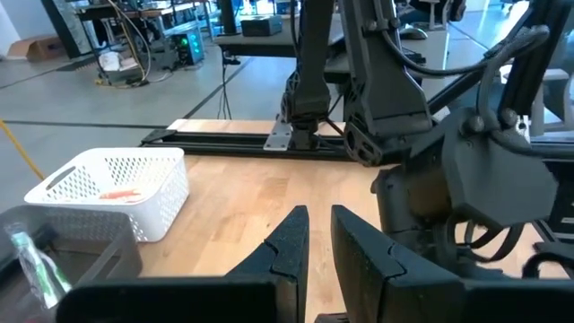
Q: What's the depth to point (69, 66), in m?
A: 4.935
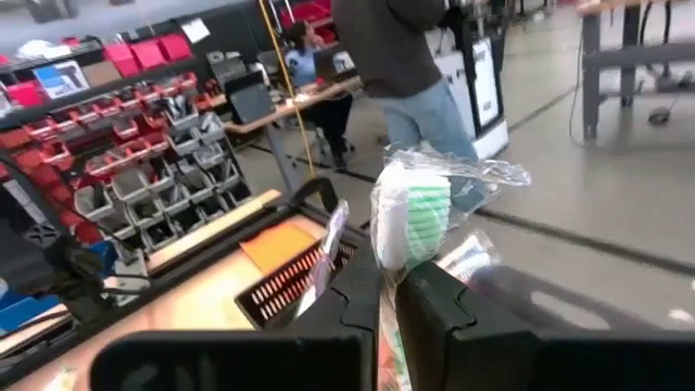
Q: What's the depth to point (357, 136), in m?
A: 3.587
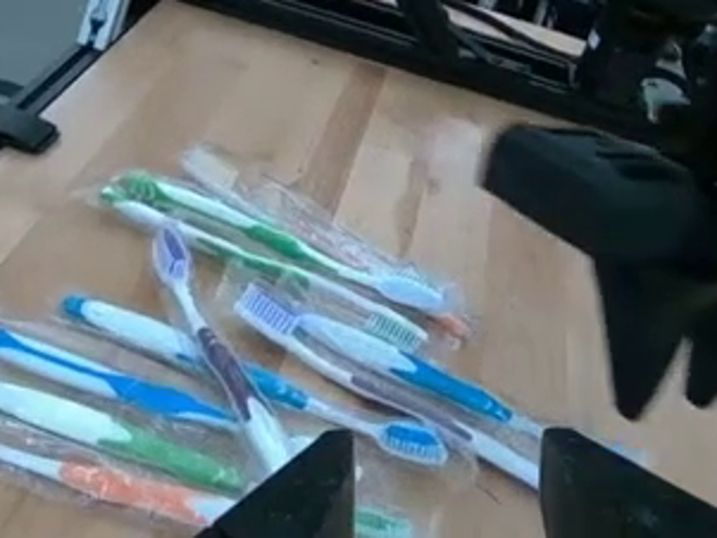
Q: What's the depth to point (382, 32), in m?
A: 0.617
